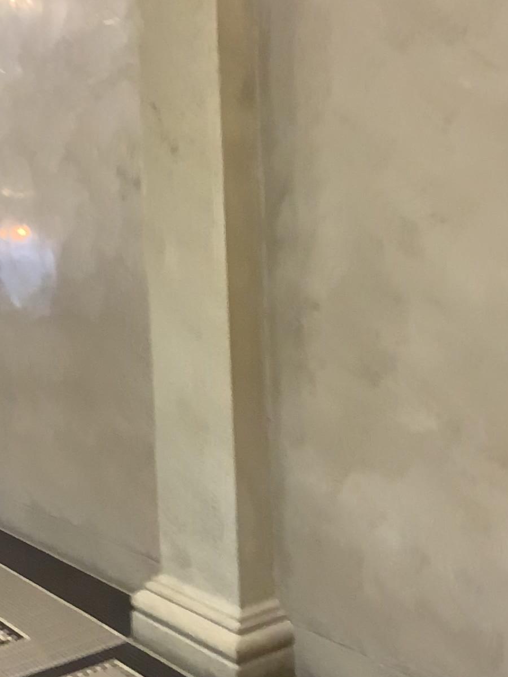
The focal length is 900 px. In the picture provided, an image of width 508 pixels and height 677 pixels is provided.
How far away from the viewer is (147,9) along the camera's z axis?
11.3 feet

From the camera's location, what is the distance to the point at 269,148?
3.24 metres

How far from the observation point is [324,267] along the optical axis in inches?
120

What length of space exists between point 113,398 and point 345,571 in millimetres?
1617

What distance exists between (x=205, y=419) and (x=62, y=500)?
70.0 inches

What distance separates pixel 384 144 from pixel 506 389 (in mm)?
847

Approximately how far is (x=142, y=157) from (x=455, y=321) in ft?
5.05

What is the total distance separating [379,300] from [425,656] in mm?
1133

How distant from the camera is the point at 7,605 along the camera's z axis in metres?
4.18

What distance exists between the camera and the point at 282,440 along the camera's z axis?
3.33 meters

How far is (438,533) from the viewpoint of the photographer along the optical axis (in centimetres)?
275

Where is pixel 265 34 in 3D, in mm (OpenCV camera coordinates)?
(40, -1070, 3199)

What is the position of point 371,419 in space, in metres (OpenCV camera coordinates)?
(0.38, 0.26, 2.94)

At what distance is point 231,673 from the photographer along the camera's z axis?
3.25 m

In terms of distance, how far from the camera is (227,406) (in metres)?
3.24

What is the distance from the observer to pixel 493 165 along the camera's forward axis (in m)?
2.49

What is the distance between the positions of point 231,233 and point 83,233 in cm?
138

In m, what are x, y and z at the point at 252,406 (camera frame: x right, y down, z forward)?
(-0.01, 0.25, 3.32)
